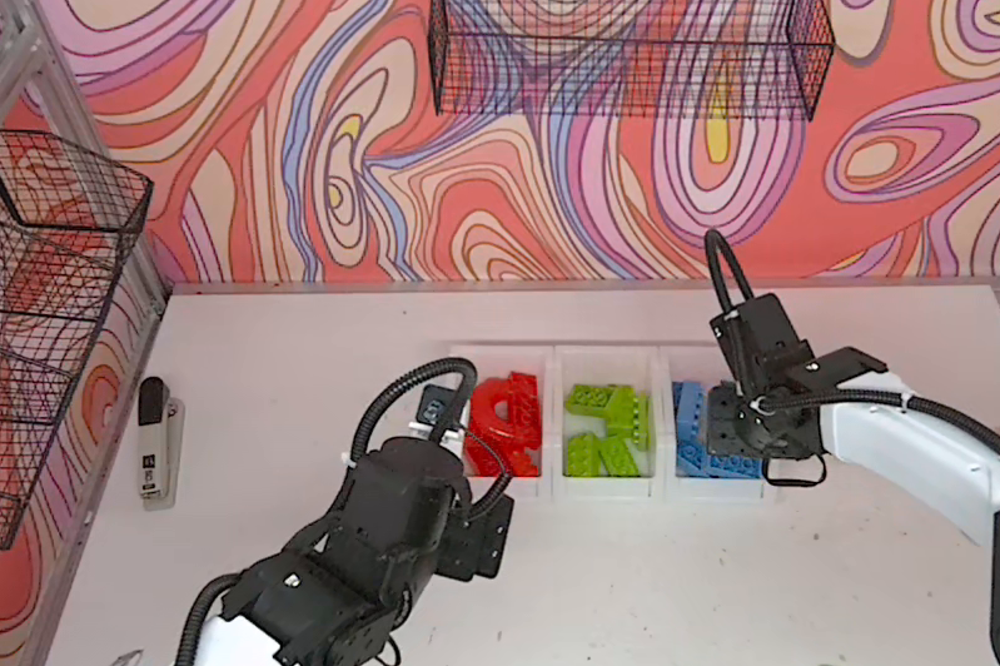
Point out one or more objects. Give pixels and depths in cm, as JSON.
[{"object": "white black remote device", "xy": [160, 417], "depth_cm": 104.0}]
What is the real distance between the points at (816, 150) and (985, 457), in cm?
65.4
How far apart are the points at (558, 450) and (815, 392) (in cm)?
36.1
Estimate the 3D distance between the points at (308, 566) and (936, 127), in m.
0.924
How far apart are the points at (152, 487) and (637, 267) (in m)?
0.673
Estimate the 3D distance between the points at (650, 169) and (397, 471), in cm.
69.8
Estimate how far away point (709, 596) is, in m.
0.946
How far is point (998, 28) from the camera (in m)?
1.017
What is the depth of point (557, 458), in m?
0.982
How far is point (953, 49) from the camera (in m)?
1.042
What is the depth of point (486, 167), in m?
1.150
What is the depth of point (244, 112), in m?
1.080
